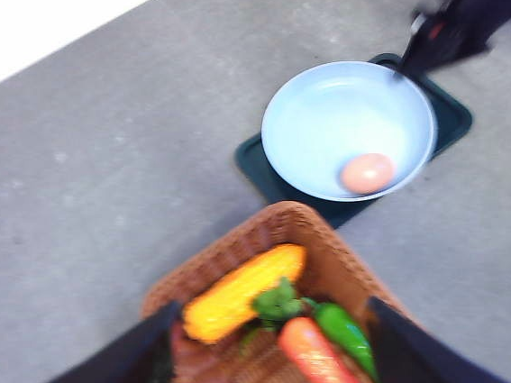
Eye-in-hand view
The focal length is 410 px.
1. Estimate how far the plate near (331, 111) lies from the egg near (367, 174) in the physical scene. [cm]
roughly 12.2 cm
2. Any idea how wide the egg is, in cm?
Looks like 6.5 cm.
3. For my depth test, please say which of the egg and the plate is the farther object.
The plate is deeper.
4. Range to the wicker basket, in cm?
Estimated at 41.8 cm.
